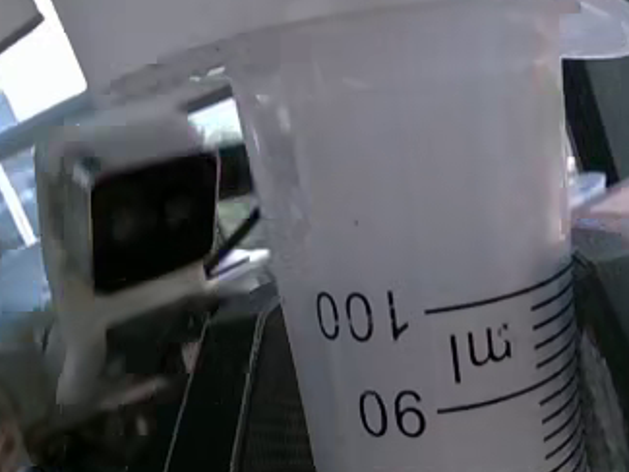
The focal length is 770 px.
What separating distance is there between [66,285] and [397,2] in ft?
0.55

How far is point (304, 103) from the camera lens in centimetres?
7.1

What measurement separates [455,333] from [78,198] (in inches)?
5.74

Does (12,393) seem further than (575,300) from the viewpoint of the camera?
Yes

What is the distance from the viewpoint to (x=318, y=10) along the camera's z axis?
0.234 ft

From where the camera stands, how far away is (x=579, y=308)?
0.08 meters

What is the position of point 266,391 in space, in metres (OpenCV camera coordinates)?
(-0.005, 0.015, 0.075)

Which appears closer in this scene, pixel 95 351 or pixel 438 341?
pixel 438 341

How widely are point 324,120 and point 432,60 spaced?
0.01m

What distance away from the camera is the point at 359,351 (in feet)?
0.25

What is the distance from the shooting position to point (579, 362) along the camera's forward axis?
0.08 metres

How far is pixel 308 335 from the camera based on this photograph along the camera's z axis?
7.8cm

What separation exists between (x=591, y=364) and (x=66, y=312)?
0.547 ft

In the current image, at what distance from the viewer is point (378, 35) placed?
0.223ft

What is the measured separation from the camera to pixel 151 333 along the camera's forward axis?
206 millimetres

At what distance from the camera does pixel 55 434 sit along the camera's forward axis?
0.21m

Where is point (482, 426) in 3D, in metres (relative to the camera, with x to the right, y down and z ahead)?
(0.017, 0.019, 0.075)

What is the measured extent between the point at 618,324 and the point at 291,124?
3.6 centimetres

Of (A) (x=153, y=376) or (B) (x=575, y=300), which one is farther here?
(A) (x=153, y=376)

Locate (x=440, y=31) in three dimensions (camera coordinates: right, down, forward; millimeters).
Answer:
(11, -18, 68)
